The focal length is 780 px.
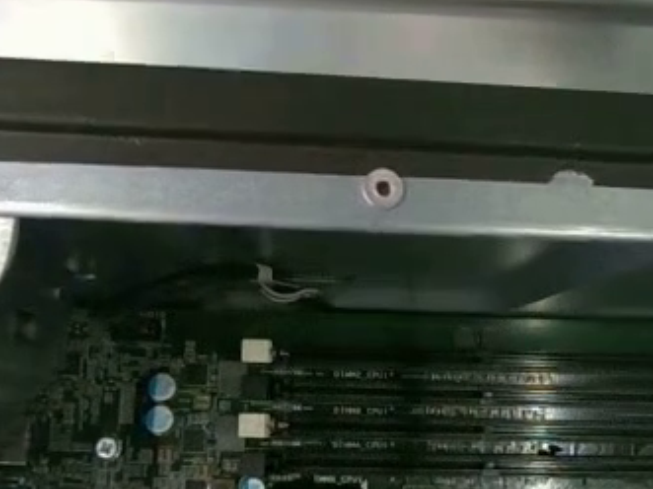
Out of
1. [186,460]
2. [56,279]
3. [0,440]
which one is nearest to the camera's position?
[56,279]

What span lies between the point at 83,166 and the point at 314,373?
0.156 meters

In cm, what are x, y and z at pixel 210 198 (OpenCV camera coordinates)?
(-1.4, -0.5, 9.0)

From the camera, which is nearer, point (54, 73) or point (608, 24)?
point (54, 73)

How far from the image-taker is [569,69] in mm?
297

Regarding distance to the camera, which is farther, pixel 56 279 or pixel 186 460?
pixel 186 460

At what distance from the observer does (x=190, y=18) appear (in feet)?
0.903

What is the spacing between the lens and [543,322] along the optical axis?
0.801 ft

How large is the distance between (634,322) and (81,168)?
0.204 meters

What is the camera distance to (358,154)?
9.4 centimetres

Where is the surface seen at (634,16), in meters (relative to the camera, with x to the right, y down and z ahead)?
(0.118, -0.088, 0.305)

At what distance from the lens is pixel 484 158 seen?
0.314ft

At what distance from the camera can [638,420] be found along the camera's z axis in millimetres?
247

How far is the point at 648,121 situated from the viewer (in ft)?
0.325

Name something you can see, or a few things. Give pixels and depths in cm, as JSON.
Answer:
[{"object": "case wall", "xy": [371, 186], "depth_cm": 9.3}]

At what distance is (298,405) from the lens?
23.3 centimetres

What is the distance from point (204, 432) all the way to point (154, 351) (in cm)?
2.8

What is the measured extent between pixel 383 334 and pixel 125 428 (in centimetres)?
8.2
